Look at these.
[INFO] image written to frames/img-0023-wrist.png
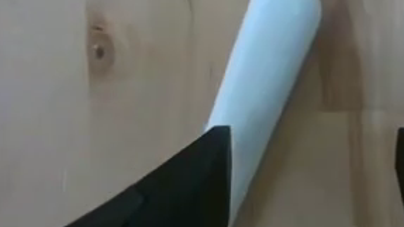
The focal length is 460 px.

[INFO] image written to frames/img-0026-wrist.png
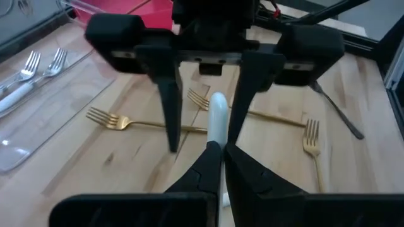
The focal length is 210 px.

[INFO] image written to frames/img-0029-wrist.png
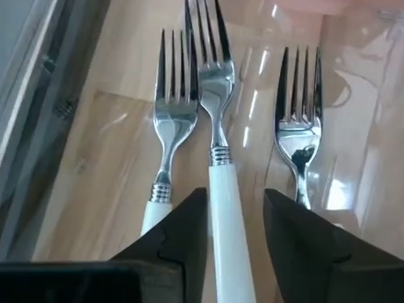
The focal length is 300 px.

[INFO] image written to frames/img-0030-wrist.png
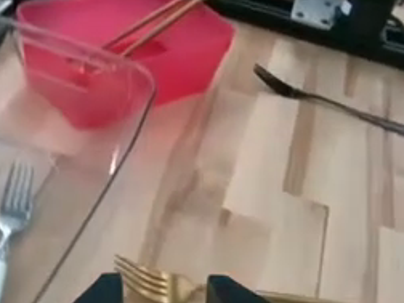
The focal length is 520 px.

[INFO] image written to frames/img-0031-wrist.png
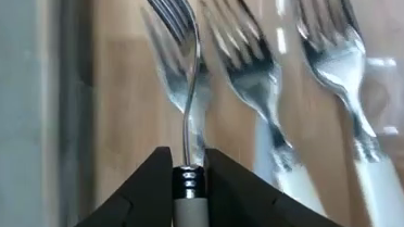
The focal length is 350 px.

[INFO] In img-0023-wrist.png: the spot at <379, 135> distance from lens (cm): 11.4
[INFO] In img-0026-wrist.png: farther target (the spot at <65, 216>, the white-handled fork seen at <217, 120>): white-handled fork seen at <217, 120>
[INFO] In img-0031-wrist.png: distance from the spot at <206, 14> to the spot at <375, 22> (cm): 7.5
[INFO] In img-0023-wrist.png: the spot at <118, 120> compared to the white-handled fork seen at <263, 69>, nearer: white-handled fork seen at <263, 69>
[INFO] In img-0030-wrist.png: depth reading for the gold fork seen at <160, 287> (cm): 36.1
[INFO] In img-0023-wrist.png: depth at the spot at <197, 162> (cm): 8.6
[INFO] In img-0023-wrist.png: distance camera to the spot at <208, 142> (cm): 9.6
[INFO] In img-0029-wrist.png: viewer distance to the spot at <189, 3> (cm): 17.2
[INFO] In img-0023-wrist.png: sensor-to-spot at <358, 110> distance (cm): 11.5
